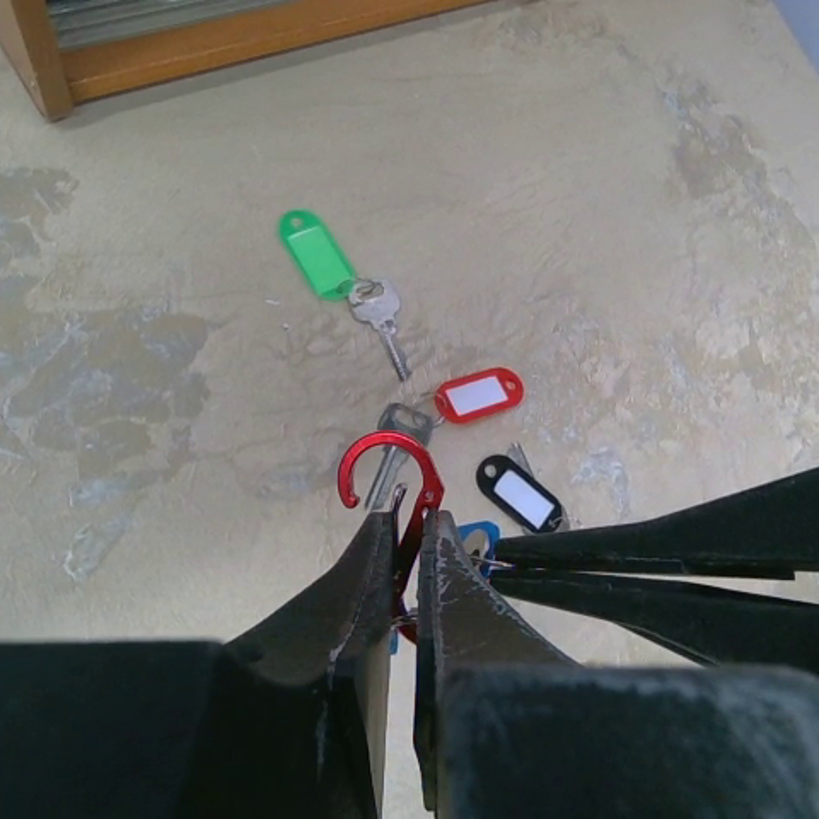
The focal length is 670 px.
- If this photo were flipped left to right, would the red-tagged key located at (476, 396) appear to the left or right of the green-tagged key located at (325, 265)?
- Left
- If someone pokes the left side of the red-tagged key located at (476, 396) from the camera's perspective, does it slide farther or closer with respect to the green-tagged key located at (325, 265)?
- Farther
- If you read the image row by row starting at the top edge, which of the red-tagged key located at (476, 396) or the green-tagged key located at (325, 265) comes up first?
- The green-tagged key
